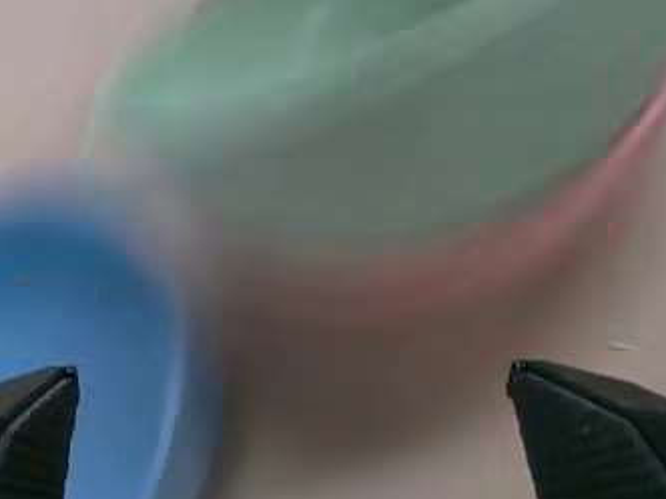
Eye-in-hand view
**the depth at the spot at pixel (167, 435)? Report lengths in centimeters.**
around 18.2 centimeters

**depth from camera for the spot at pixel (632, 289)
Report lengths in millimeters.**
around 192 millimeters

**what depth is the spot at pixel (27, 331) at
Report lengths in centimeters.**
around 24.9 centimeters

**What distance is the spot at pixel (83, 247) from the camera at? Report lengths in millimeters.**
around 242 millimeters

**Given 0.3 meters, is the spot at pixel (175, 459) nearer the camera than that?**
yes

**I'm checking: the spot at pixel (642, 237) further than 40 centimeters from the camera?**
no

